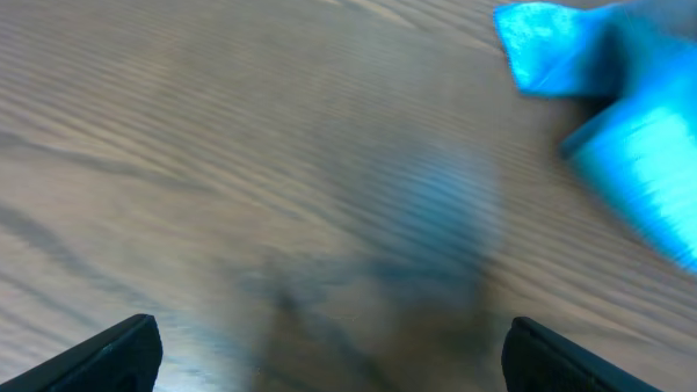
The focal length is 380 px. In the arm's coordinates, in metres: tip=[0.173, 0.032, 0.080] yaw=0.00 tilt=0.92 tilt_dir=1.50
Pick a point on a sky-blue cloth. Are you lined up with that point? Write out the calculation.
Sky-blue cloth: at (597, 52)
Going straight down, the gripper lands at: (306, 362)
Gap right in the image ≈ 0.196 m
Gap up in the image ≈ 0.203 m
Image right, in the arm's axes = (cos(yaw), sin(yaw)) = (cos(0.00), sin(0.00)) = (1.000, 0.000)
Image up, in the arm's axes = (-sin(yaw), cos(yaw)) = (0.000, 1.000)
Move = gap right * image right + gap up * image up = 0.196 * (1.000, 0.000) + 0.203 * (0.000, 1.000) = (0.196, 0.203) m
New position = tip + move = (0.173, 0.032) + (0.196, 0.203) = (0.369, 0.235) m
Distance to move = sqrt(0.196^2 + 0.203^2) = 0.282 m
Lined up (within 0.02 m)? 0.282 >= 0.02, so no
